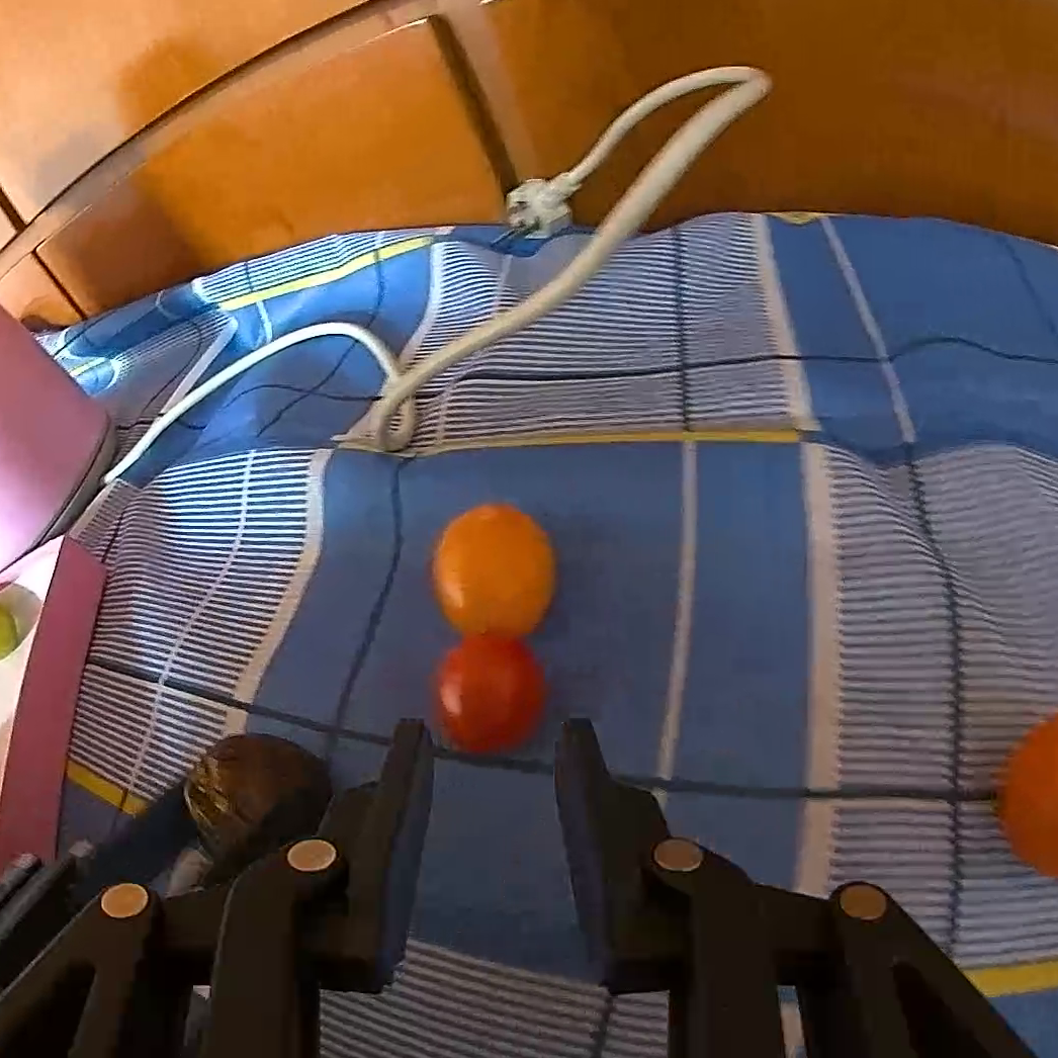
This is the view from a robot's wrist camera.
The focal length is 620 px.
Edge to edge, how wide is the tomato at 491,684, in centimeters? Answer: That'd be about 2.6cm.
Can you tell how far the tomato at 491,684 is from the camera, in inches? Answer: Somewhere near 5.8in.
